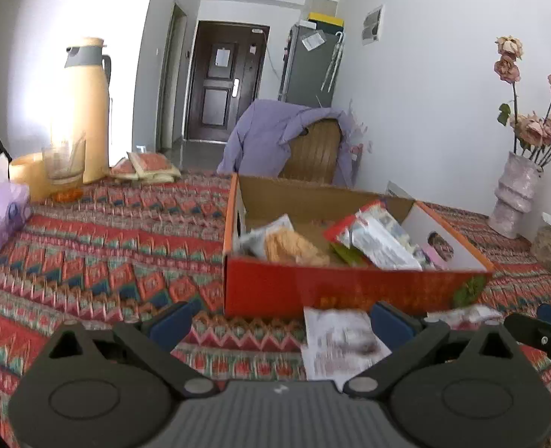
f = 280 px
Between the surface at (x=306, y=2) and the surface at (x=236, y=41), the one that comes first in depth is the surface at (x=306, y=2).
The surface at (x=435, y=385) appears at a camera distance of 2.0 in.
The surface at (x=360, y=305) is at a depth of 10.2 in.
